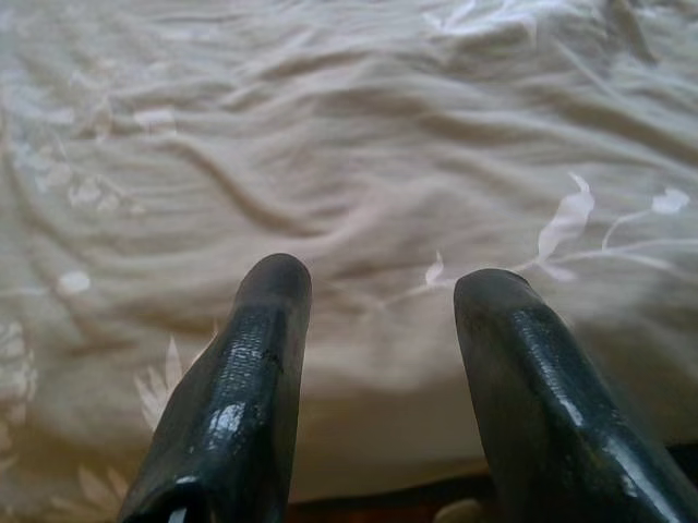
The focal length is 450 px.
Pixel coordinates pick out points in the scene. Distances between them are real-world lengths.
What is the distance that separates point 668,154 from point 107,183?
37.2 centimetres

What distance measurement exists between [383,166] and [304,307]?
21.6 cm

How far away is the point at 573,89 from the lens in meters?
0.301

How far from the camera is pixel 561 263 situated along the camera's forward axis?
0.249 m

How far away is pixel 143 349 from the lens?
25.4 centimetres

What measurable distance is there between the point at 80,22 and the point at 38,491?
0.380 metres

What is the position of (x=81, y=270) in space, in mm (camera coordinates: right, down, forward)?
(-169, 7, 277)

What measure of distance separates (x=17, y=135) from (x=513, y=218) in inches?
14.34

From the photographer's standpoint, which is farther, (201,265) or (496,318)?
(201,265)

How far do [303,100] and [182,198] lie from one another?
112 mm

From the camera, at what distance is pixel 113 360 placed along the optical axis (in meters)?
0.253

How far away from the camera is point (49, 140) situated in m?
0.330

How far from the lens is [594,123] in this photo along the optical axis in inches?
11.41

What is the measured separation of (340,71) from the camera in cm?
32.9

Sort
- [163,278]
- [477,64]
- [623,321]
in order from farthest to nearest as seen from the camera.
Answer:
[477,64] → [163,278] → [623,321]

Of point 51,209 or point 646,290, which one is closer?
point 646,290

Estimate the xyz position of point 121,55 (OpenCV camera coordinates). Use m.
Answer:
(-0.192, -0.173, 0.370)

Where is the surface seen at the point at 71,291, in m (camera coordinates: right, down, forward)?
(-0.171, 0.020, 0.271)

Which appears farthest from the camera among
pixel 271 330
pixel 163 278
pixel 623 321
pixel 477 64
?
pixel 477 64

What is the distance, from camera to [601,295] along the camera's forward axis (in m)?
0.237

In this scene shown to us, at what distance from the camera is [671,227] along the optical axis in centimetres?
25.0

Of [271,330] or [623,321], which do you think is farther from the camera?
[623,321]

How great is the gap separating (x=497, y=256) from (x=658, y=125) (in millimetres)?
146
